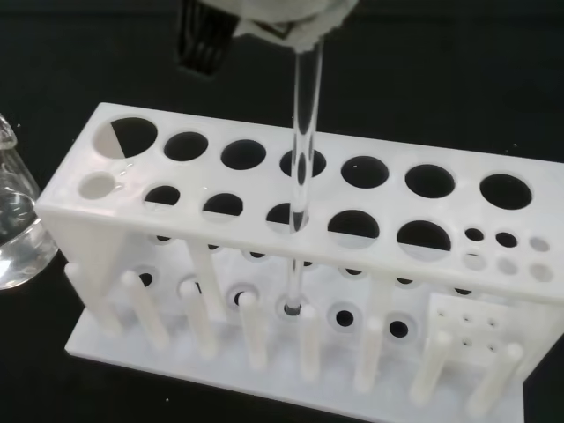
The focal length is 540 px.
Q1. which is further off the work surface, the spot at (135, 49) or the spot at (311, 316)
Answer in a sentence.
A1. Of the spot at (135, 49) and the spot at (311, 316), the spot at (311, 316) is higher.

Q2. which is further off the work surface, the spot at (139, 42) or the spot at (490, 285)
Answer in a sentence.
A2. Of the spot at (139, 42) and the spot at (490, 285), the spot at (490, 285) is higher.

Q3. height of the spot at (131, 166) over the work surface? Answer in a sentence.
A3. Relative to the work surface, the height of the spot at (131, 166) is 0.088 metres.

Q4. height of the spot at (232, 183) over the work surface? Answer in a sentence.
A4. Relative to the work surface, the height of the spot at (232, 183) is 0.088 metres.

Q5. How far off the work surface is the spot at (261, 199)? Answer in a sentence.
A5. The spot at (261, 199) is 0.088 metres above the work surface.

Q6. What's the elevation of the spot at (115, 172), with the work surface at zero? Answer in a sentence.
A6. Relative to the work surface, the height of the spot at (115, 172) is 0.088 metres.

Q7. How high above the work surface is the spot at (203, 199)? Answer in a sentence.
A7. Measured up from the work surface, the spot at (203, 199) is at 0.088 metres.

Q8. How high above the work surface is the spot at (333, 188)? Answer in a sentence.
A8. The spot at (333, 188) is 0.089 metres above the work surface.

